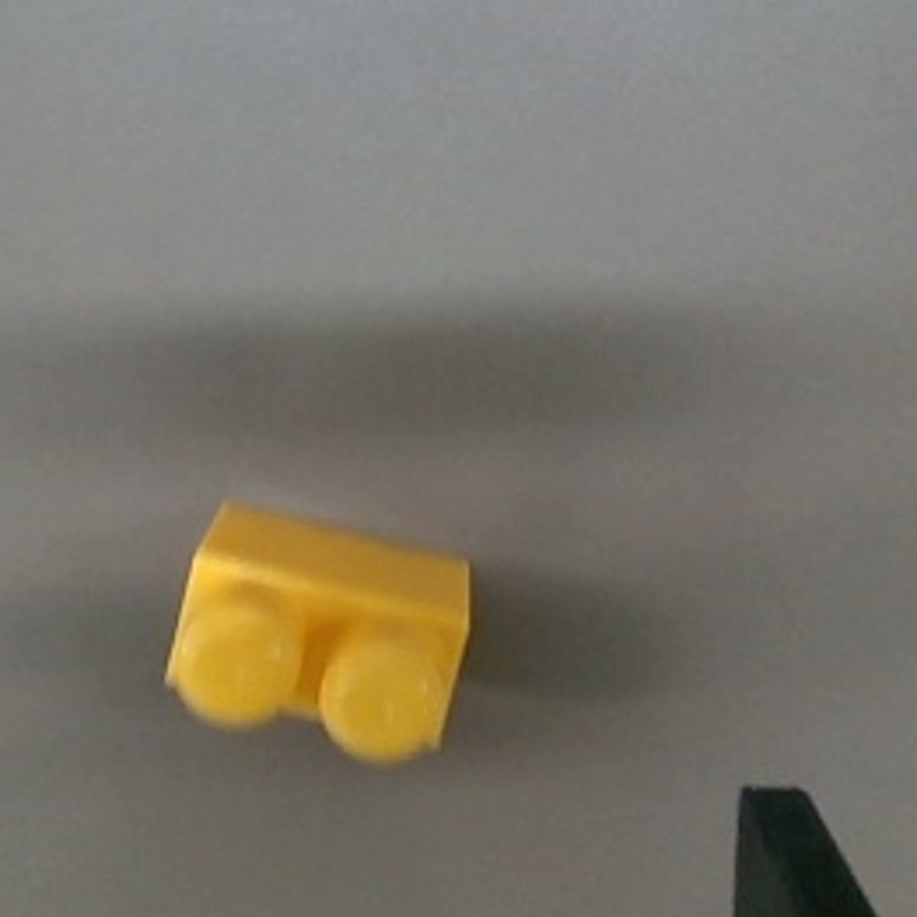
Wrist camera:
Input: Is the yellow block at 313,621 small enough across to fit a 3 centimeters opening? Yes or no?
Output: no
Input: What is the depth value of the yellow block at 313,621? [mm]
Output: 300 millimeters
